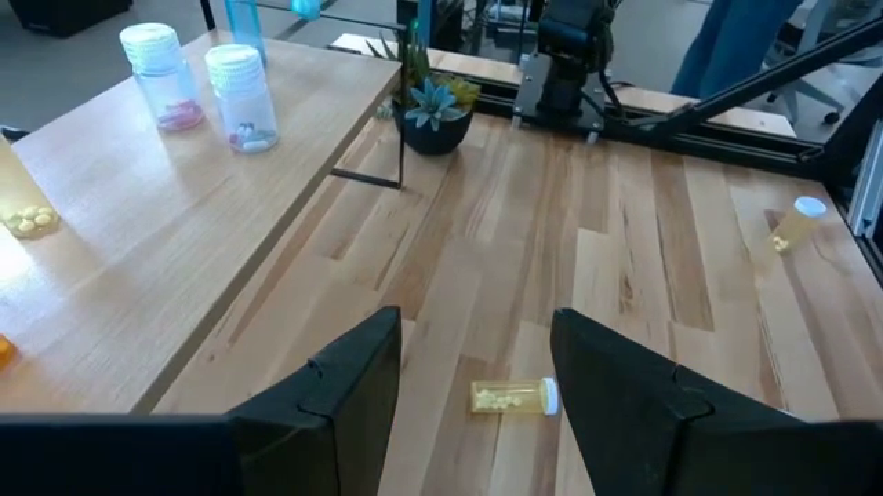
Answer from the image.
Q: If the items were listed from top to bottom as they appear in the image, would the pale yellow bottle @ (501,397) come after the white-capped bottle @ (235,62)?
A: Yes
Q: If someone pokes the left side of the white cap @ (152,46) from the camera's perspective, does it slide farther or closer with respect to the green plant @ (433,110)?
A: Closer
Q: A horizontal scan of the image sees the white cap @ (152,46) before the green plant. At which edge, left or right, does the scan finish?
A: Right
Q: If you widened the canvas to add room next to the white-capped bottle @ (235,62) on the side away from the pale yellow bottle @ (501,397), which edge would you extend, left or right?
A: Left
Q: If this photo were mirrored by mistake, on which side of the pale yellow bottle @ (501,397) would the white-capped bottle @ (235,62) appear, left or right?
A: Right
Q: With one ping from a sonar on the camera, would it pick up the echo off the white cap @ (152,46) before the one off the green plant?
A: Yes
